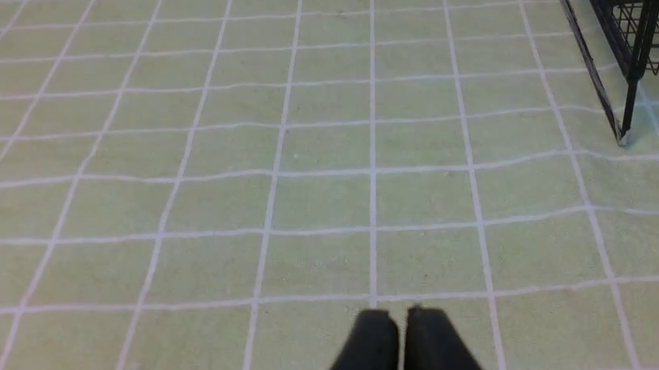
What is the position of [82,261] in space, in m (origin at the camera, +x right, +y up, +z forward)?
(-0.107, -0.034, 0.329)

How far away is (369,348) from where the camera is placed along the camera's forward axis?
0.325ft

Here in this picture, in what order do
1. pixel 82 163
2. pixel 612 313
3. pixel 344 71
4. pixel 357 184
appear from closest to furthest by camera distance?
pixel 612 313 → pixel 357 184 → pixel 82 163 → pixel 344 71

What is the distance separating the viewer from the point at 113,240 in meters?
0.34

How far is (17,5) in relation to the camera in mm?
520

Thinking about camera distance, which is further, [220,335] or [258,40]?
[258,40]

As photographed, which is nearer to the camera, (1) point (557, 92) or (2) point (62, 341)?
(2) point (62, 341)

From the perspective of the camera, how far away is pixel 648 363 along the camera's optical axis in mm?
261

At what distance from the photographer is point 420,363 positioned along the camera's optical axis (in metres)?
0.10

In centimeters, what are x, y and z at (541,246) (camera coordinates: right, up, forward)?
(9.1, -2.6, 30.7)

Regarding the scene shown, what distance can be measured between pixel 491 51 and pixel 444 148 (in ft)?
0.31

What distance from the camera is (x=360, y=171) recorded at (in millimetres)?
357

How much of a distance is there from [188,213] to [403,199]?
0.10m

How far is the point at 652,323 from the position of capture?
0.27m

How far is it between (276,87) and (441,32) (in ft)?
0.36

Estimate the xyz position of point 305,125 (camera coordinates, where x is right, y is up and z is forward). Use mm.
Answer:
(-13, 31, 389)

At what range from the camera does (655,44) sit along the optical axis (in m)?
0.41

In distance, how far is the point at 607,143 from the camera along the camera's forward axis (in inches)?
13.86

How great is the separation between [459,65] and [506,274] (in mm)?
160

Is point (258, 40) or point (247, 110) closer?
point (247, 110)

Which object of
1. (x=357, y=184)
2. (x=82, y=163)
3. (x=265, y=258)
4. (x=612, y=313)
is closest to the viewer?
(x=612, y=313)

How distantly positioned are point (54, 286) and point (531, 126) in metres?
0.23

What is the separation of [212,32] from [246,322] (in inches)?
9.26
